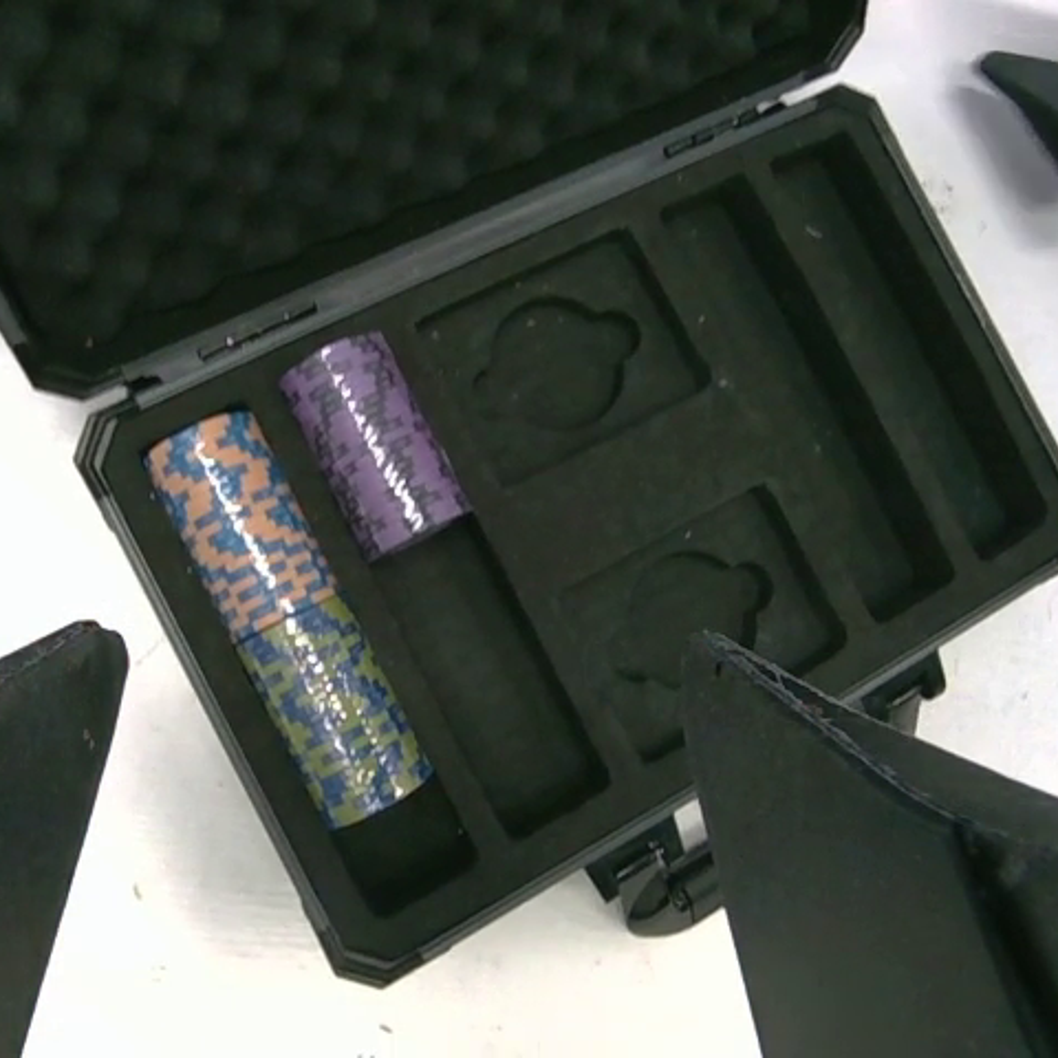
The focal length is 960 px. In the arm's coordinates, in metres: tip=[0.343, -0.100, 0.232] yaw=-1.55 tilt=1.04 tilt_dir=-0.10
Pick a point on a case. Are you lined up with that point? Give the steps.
Case: at (514, 181)
Going straight down, the gripper lands at: (323, 665)
Offset right in the image ≈ 0.067 m
Offset up in the image ≈ 0.175 m
Image right, in the arm's axes = (cos(yaw), sin(yaw)) = (cos(-1.55), sin(-1.55)) = (0.021, -1.000)
Image up, in the arm's axes = (-sin(yaw), cos(yaw)) = (1.000, 0.021)
Move = offset right × image right + offset up × image up = 0.067 × (0.021, -1.000) + 0.175 × (1.000, 0.021) = (0.176, -0.063) m
New position = tip + move = (0.343, -0.100) + (0.176, -0.063) = (0.519, -0.163) m
Length of the move = √(0.176² + (-0.063)²) = 0.187 m
Lined up (within 0.02 m)? 0.187 ≥ 0.02, so no
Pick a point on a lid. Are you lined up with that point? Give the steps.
Lid: at (177, 155)
Going straight down, the gripper lands at: (323, 665)
Offset right in the image ≈ -0.051 m
Offset up in the image ≈ 0.162 m
Image right, in the arm's axes = (cos(yaw), sin(yaw)) = (cos(-1.55), sin(-1.55)) = (0.021, -1.000)
Image up, in the arm's axes = (-sin(yaw), cos(yaw)) = (1.000, 0.021)
Move = offset right × image right + offset up × image up = -0.051 × (0.021, -1.000) + 0.162 × (1.000, 0.021) = (0.161, 0.054) m
New position = tip + move = (0.343, -0.100) + (0.161, 0.054) = (0.504, -0.046) m
Length of the move = √(0.161² + 0.054²) = 0.170 m
Lined up (within 0.02 m)? 0.170 ≥ 0.02, so no
